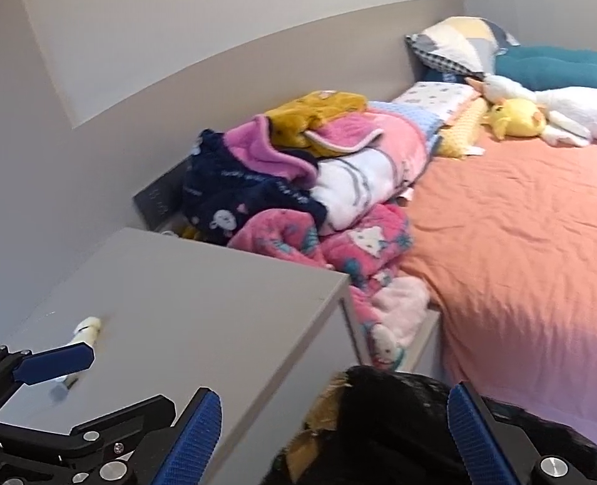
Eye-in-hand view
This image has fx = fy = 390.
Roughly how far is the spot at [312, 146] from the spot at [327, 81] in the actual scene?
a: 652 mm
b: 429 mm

b

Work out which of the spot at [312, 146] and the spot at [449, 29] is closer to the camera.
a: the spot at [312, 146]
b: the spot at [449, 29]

a

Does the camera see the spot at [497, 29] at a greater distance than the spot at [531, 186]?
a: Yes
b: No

a

